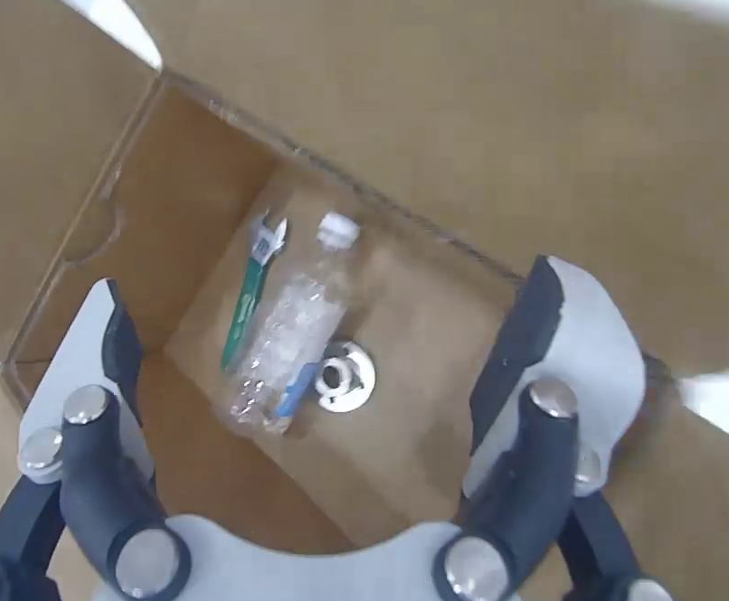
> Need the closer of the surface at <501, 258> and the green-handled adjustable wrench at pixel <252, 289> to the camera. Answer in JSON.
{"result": "surface at <501, 258>"}
